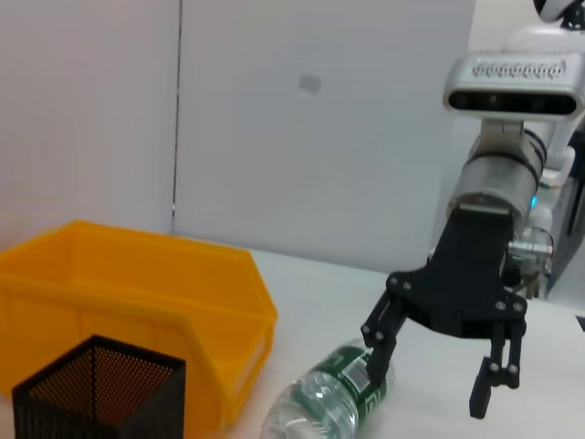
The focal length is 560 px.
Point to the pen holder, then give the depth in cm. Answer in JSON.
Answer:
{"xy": [92, 389], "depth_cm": 37.5}

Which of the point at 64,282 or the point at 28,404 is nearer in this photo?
the point at 28,404

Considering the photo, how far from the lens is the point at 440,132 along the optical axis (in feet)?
2.487

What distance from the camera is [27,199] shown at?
0.542 meters

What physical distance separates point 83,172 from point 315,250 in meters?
0.362

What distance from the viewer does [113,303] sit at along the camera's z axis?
39.9 cm

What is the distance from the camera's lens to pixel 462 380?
0.559 m

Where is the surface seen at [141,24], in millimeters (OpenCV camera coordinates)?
(-179, -245, 695)

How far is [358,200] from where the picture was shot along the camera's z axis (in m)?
0.807

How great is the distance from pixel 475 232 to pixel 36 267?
36.7 centimetres

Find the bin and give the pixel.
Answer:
[138, 303]

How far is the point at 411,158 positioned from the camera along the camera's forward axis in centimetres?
77.5

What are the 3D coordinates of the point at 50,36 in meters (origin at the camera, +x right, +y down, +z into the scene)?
(-0.223, -0.176, 0.534)

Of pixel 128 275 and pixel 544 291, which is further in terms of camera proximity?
pixel 544 291

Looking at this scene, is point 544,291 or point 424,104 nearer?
point 424,104

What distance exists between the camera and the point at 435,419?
1.623 ft

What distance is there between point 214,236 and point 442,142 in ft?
1.210

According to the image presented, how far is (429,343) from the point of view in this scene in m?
0.626

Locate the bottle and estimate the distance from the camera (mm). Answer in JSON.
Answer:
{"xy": [334, 402], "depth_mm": 417}

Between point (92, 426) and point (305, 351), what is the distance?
0.318 meters
